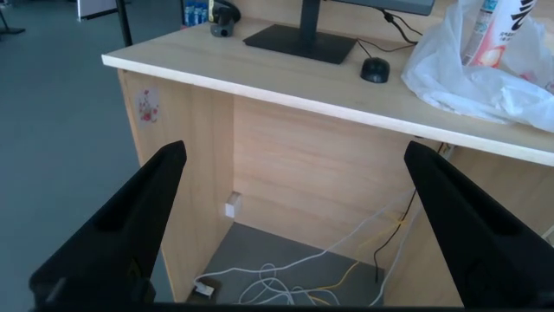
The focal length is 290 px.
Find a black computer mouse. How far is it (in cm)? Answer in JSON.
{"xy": [376, 68], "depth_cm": 53.4}
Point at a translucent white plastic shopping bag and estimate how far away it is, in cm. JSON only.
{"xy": [483, 92], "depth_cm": 41.8}
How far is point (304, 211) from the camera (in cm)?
127.6
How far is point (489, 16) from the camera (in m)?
0.466
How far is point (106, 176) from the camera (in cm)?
162.7
